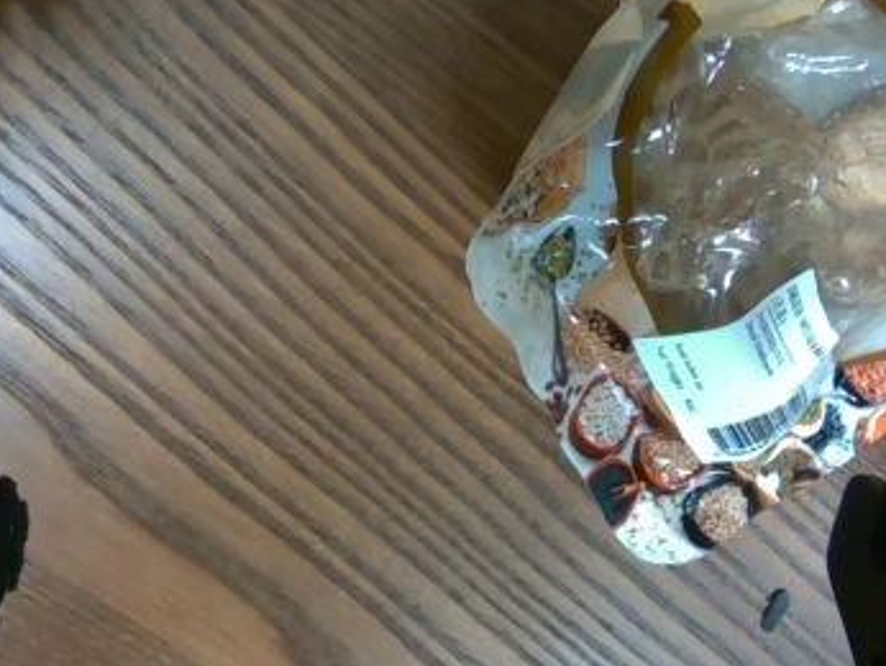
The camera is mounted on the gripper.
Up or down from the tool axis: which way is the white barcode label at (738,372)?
Down
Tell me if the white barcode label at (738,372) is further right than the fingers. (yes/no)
Yes
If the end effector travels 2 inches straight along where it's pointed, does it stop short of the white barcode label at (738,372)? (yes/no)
Yes
